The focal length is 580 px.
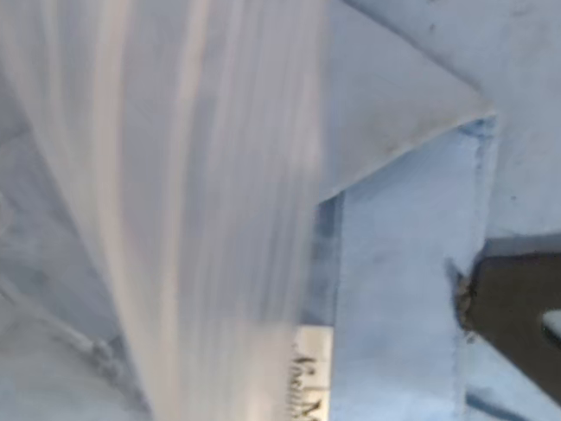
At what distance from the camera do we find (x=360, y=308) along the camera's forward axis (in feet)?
0.427

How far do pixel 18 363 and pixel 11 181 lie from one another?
4.3 cm

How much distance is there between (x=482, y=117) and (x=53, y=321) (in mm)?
112

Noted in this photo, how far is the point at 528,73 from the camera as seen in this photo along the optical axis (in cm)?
12.9

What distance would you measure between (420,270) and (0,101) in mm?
111

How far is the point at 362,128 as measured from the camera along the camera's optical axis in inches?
5.10

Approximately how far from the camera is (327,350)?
0.429 feet

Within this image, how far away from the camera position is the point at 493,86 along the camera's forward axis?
12.8 centimetres

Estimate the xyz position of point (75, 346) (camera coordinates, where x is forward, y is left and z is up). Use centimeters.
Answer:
(14.5, 5.0, -3.2)

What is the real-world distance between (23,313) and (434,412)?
102mm

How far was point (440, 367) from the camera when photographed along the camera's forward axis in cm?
12.9

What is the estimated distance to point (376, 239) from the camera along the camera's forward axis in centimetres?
13.0

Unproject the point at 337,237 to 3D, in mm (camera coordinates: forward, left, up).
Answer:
(131, -13, -6)

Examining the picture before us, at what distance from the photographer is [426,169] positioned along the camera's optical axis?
12.9 cm

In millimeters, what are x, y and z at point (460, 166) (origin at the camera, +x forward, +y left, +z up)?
(128, -40, 9)

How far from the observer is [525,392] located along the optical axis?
5.09 inches
